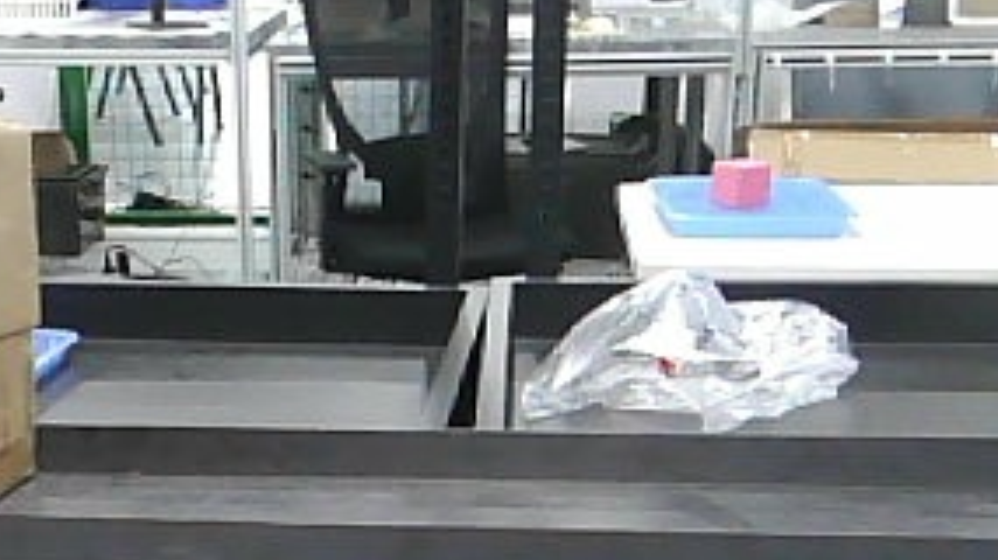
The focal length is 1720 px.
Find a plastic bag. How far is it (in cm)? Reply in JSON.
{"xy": [667, 348], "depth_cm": 160.8}
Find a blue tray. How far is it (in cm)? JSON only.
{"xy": [807, 208], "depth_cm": 217.0}
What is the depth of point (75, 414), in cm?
161.4
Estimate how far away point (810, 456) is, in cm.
113.5
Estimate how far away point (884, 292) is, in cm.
181.1
